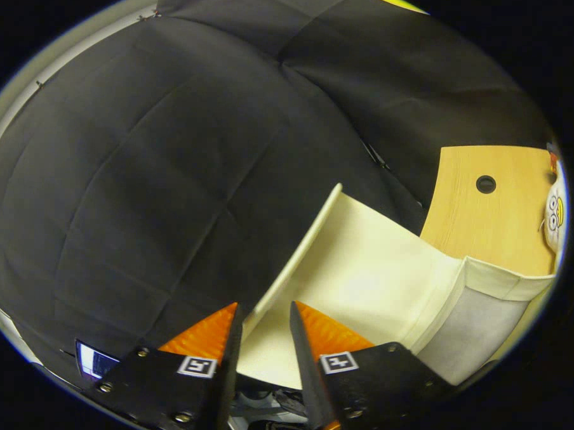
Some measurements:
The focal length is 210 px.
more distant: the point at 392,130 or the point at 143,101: the point at 392,130
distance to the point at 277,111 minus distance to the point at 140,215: 0.138 metres
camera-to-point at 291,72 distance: 0.558 metres
